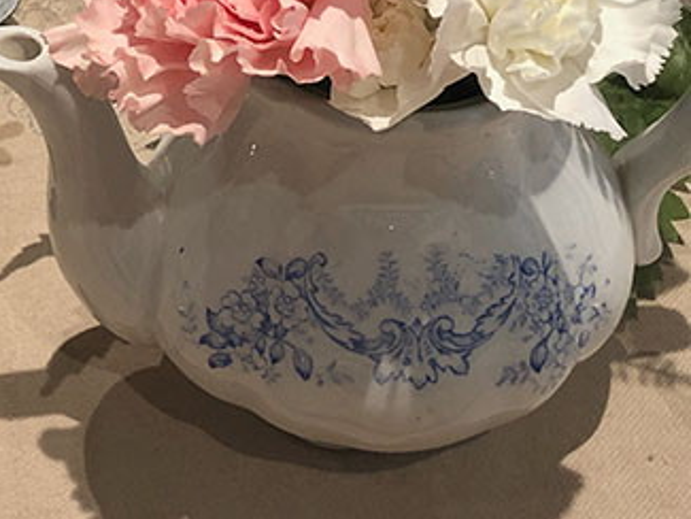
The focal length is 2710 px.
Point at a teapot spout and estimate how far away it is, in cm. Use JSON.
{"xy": [86, 183], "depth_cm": 51.5}
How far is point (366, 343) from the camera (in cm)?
50.3
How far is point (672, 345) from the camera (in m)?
0.58
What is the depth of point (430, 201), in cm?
49.2
